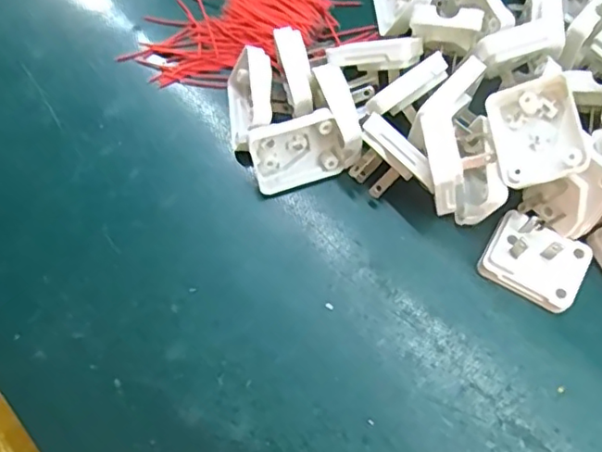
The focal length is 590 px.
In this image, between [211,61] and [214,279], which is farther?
[211,61]

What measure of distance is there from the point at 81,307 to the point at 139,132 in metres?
0.106

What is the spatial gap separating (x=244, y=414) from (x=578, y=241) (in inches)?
7.43

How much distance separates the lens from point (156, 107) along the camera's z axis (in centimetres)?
34.9

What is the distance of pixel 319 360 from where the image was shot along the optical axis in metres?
0.291

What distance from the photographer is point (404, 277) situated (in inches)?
12.03

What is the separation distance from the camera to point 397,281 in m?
0.304

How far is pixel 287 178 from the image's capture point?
12.77 inches

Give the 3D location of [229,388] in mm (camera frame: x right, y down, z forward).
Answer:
(-35, 79, 285)

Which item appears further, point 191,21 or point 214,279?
point 191,21

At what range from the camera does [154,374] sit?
28.9cm

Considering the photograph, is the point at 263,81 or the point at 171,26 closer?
the point at 263,81

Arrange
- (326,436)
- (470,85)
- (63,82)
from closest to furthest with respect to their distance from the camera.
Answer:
(326,436) → (470,85) → (63,82)

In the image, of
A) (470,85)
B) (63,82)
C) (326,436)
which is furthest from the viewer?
(63,82)

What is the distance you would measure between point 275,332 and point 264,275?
0.103ft

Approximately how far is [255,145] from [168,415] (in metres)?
0.142

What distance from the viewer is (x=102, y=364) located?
11.48 inches

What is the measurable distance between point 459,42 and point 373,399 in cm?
19.5

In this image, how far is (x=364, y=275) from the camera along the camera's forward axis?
0.306 meters

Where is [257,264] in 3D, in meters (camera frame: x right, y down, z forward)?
(-0.023, 0.020, 0.311)

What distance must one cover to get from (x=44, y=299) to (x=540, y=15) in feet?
1.005

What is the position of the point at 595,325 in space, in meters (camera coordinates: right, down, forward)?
(0.147, 0.050, 0.293)

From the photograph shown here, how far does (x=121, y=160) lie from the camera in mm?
333
